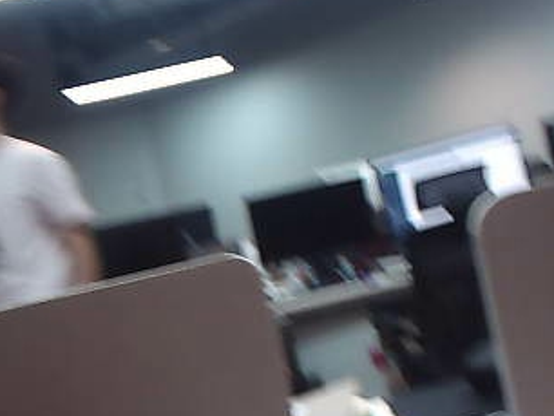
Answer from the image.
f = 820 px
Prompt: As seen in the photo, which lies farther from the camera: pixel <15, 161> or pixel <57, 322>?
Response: pixel <15, 161>

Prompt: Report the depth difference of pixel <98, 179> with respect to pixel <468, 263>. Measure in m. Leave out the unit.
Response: 2.06

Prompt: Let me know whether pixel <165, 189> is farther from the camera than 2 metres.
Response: yes

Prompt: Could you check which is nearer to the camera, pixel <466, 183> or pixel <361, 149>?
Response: pixel <466, 183>

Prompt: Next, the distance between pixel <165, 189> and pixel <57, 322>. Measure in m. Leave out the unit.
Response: 4.36

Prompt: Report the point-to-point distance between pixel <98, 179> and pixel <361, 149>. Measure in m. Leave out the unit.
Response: 1.61

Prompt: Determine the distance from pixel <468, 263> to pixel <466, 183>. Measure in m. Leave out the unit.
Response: 0.29

